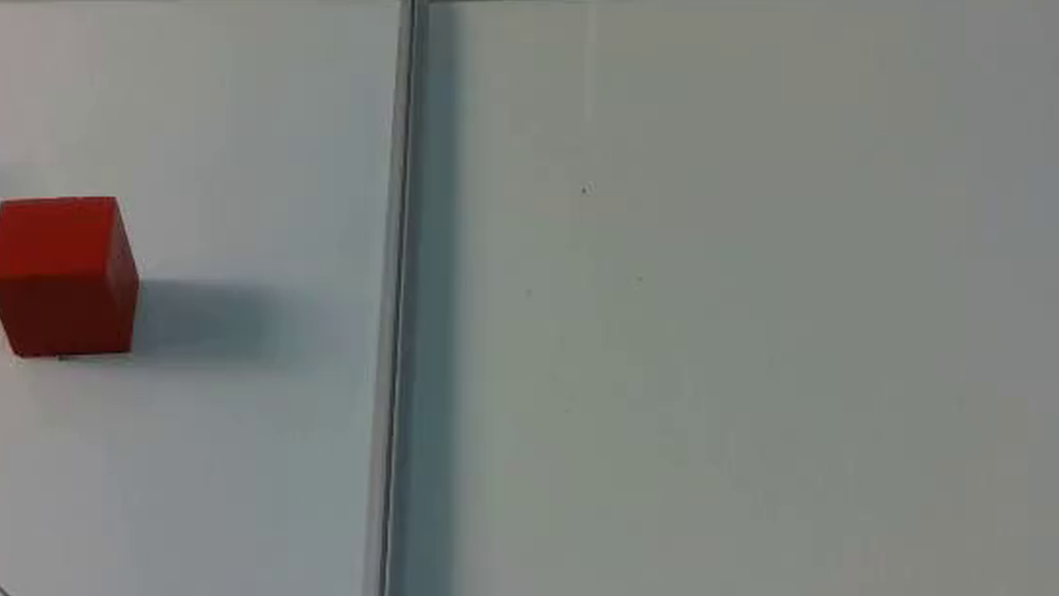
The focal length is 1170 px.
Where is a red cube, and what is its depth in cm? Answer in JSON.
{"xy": [58, 272], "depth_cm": 48.7}
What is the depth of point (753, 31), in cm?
70.5
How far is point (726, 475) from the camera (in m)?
0.484
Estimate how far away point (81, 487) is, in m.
0.480
